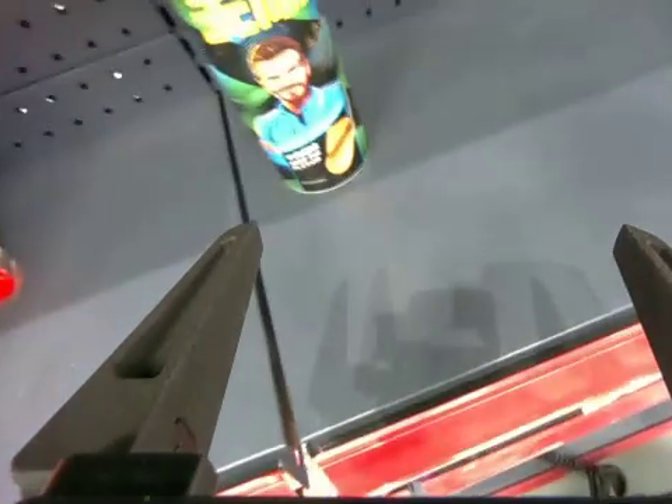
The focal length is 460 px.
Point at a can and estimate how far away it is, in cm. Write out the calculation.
Pixel: (275, 65)
Edge pixels: (238, 103), (334, 50)
Size in the image = √((334 - 238)² + (103 - 50)²) = 110 px
Real size ≈ 5.5 cm
Depth = focal length · real size / size in the image = 460 · 5.5 / 110 = 23.0 cm
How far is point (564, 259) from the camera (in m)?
0.241
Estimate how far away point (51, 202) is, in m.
0.338
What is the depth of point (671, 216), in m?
0.242
